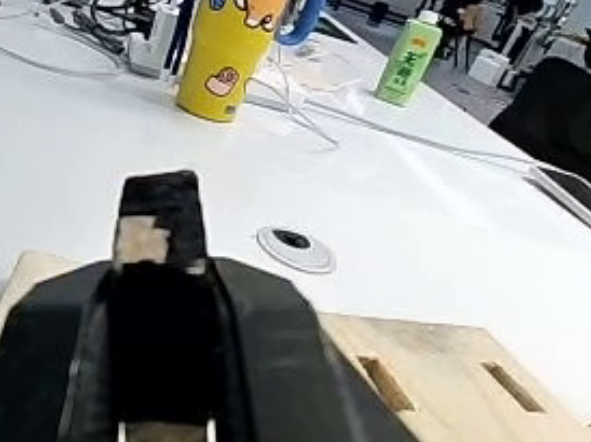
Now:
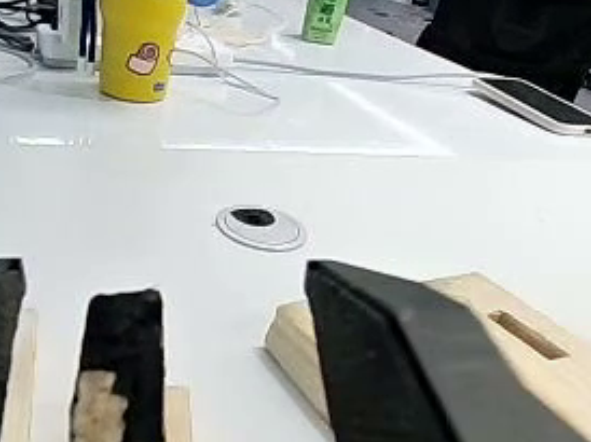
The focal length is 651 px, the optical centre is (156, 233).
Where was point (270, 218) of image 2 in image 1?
[306, 243]
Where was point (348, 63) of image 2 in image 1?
[413, 126]
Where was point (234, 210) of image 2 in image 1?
[275, 229]
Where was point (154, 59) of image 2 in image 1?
[231, 83]
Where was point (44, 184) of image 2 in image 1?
[111, 170]
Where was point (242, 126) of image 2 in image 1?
[299, 160]
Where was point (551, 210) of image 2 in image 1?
[573, 298]
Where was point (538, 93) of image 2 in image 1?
out of view
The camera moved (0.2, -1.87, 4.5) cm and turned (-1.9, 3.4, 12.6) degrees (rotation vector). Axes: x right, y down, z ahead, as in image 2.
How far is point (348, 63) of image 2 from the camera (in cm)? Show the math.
Same point in image 1: (413, 126)
Lens distortion: small
Corrected for the turn = (413, 126) rotated by (1.9, -3.4, -12.6) degrees = (340, 57)
Shift in x = 340 - 348 = -8 px, too small to triangulate
Depth by eye ≈ 90.0 cm
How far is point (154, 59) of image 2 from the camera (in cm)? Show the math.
Same point in image 1: (231, 83)
Lens distortion: small
Corrected for the turn = (231, 83) rotated by (1.9, -3.4, -12.6) degrees = (156, 52)
Shift in y = 52 - 59 = -7 px, too small to triangulate
Depth by eye ≈ 62.0 cm
